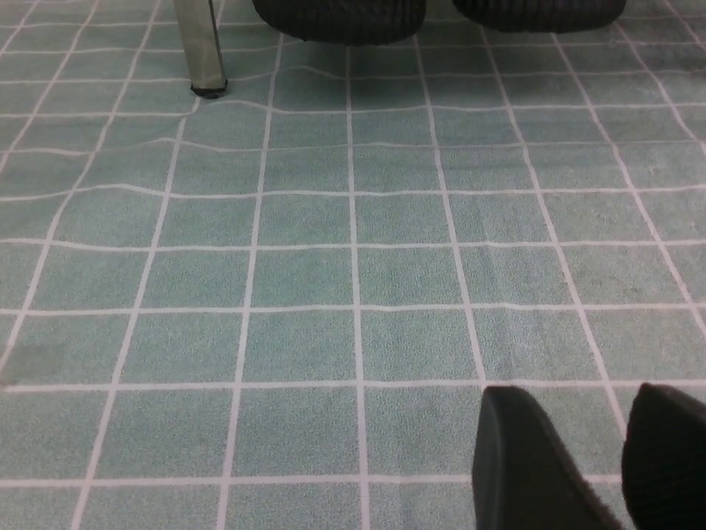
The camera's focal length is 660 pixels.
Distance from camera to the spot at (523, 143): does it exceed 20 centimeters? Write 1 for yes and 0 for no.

1

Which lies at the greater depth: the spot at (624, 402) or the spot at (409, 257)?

spot at (409, 257)

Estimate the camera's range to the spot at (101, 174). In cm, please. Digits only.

37.1

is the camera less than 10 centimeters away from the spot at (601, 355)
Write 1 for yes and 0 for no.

0

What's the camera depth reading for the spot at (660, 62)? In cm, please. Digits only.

46.9

